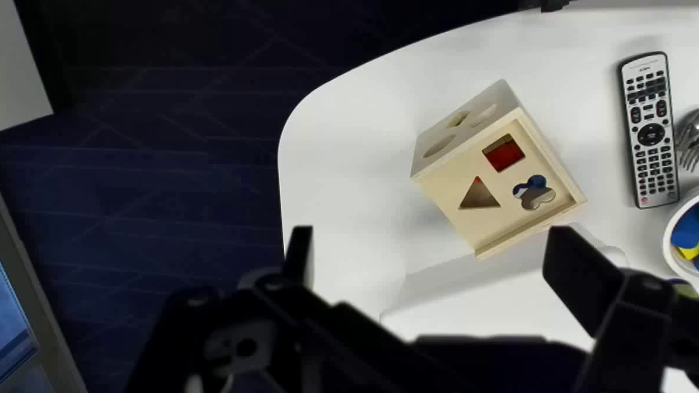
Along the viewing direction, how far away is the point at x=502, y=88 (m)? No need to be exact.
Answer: Around 0.54 meters.
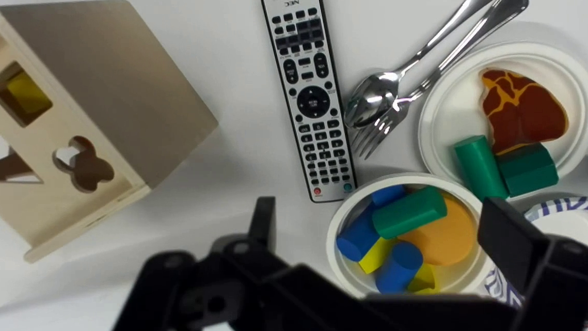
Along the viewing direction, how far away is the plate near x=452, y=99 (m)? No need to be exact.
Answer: Around 0.34 meters.
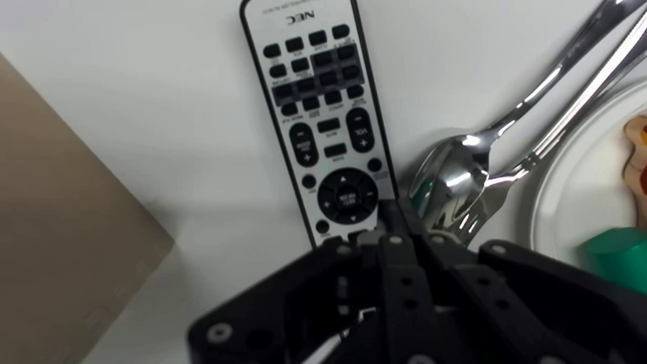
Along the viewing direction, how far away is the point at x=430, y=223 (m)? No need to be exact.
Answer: Around 0.19 meters.
